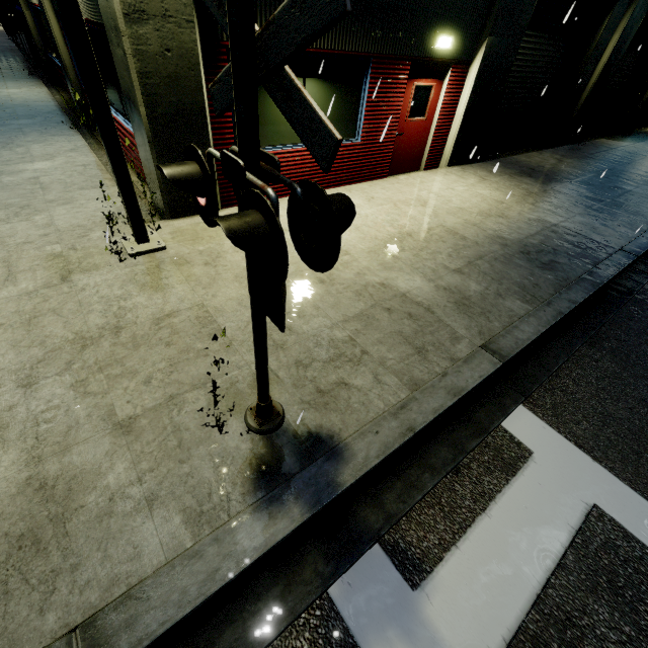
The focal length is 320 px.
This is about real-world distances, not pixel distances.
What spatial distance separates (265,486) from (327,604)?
35.5 inches

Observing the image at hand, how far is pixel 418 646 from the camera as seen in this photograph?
219 cm

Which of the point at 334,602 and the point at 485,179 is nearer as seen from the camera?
the point at 334,602

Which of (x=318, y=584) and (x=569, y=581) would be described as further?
(x=569, y=581)

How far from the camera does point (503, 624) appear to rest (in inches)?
91.0

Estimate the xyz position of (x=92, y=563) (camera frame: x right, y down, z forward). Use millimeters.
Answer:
(-1534, 1588, 2148)

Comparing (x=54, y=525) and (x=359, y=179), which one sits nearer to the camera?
(x=54, y=525)

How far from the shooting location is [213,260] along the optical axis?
16.1 feet

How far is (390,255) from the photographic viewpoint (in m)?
5.51

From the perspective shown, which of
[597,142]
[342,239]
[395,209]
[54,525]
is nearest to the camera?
[54,525]

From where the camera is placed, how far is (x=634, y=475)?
3242 millimetres

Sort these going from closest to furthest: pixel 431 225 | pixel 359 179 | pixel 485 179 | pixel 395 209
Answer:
pixel 431 225 < pixel 395 209 < pixel 359 179 < pixel 485 179

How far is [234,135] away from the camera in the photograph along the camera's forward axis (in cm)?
582

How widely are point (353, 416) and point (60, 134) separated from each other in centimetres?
1108

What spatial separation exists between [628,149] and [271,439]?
789 inches

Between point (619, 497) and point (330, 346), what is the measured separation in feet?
10.3

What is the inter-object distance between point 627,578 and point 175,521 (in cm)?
356

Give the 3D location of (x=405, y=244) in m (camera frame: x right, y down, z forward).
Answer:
(1.47, -1.44, 5.86)

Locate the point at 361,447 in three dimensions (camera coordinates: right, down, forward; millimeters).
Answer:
(339, 1100, 2896)

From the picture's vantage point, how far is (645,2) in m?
11.1

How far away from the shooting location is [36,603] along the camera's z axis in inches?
78.1

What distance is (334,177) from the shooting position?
7660 mm

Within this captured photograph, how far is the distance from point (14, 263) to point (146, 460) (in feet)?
12.5
